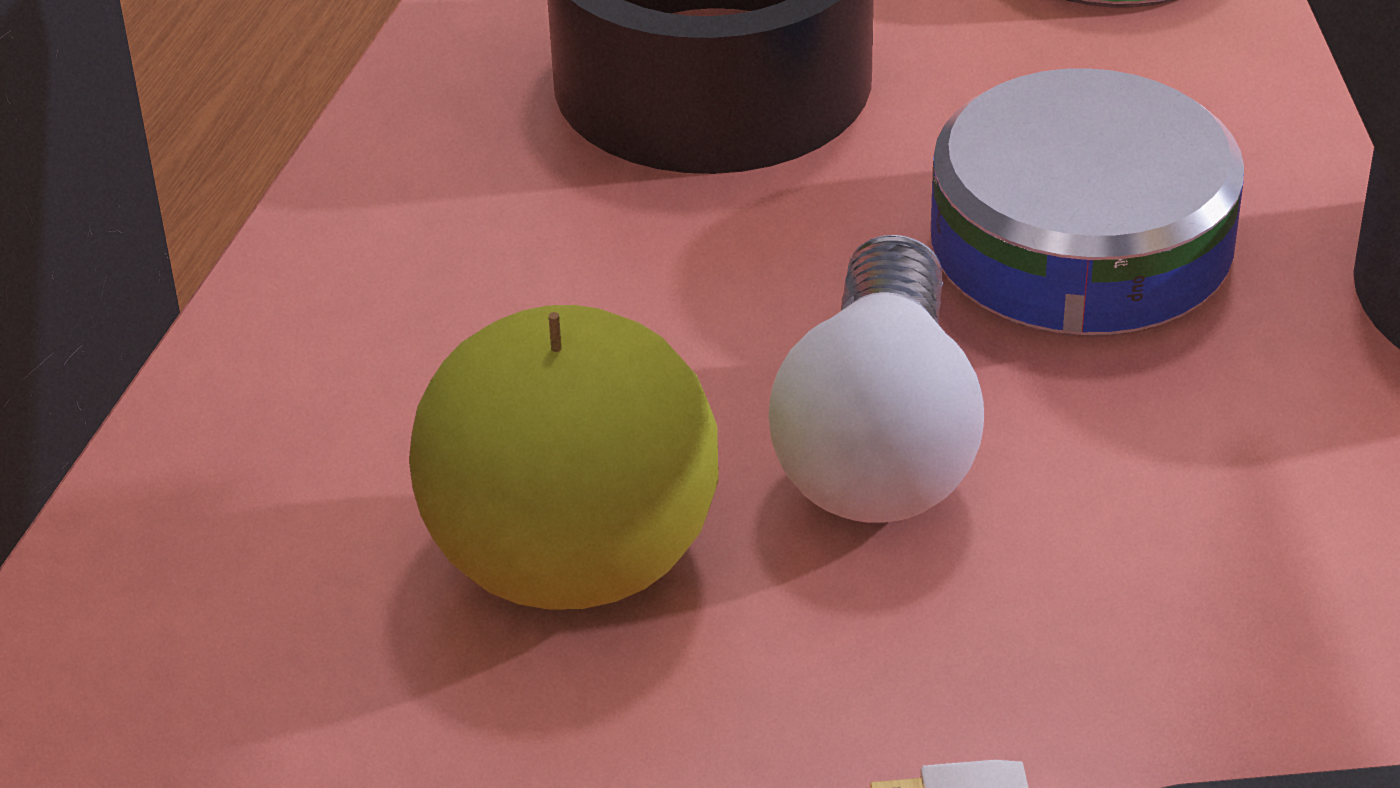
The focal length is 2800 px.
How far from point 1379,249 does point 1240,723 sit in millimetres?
159

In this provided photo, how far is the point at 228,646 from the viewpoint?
0.685 meters

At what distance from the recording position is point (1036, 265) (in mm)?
747

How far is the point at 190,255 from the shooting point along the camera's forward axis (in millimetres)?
2215

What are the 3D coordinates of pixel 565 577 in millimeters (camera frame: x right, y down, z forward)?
(-32, 43, 657)

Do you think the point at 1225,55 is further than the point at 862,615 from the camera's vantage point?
Yes

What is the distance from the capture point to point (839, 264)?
791 millimetres

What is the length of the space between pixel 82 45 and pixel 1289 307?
55.4 cm

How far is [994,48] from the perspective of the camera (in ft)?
2.849

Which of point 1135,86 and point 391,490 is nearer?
point 391,490

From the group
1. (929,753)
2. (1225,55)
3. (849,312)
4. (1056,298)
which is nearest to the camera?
(929,753)

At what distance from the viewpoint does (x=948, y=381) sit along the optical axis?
0.683 meters

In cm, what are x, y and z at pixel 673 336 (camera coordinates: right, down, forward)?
(-0.7, -1.6, 76.9)

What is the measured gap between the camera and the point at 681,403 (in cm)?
66.2

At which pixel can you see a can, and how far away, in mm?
(1085,202), 752 mm

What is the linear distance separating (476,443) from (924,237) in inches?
7.72

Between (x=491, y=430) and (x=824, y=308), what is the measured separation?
0.155 m

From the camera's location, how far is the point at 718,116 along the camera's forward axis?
810mm
